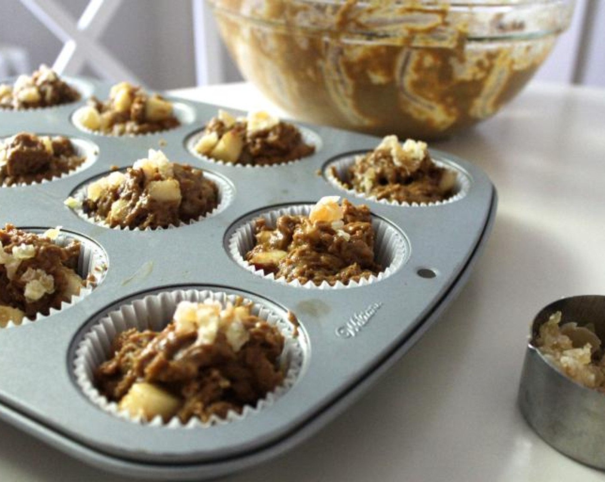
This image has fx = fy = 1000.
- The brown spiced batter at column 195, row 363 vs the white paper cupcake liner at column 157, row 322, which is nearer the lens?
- the brown spiced batter
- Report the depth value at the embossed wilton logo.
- 12.3 inches
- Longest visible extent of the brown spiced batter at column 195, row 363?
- 2.1 inches
